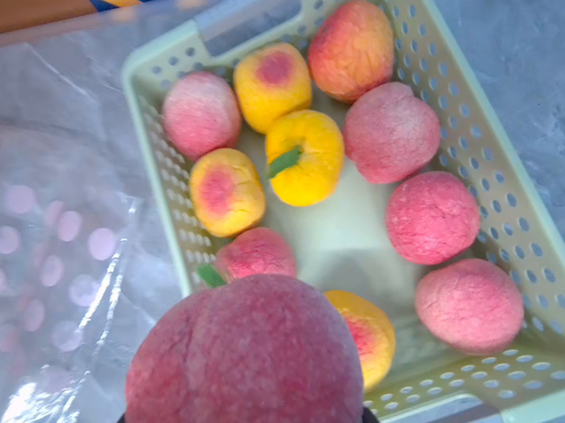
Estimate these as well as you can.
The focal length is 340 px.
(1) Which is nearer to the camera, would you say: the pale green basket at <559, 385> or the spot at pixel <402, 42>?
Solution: The pale green basket at <559, 385>.
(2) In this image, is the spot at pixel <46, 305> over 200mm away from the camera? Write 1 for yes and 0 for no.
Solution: 1
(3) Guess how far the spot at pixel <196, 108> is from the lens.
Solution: 254mm.
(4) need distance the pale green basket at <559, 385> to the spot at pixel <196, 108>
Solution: 272mm.
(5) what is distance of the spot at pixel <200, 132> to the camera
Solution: 257mm.
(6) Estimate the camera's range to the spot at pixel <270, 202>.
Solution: 299mm.
